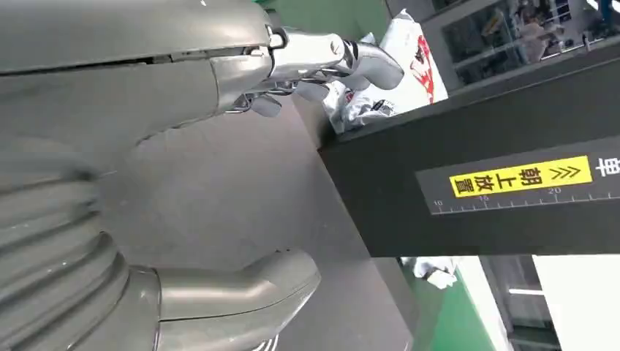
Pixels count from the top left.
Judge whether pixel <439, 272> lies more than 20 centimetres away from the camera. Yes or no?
yes
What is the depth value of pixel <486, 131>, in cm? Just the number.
22.4
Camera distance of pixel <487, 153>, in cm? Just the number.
23.1
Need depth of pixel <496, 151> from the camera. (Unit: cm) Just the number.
22.7
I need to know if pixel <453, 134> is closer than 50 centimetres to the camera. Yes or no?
yes
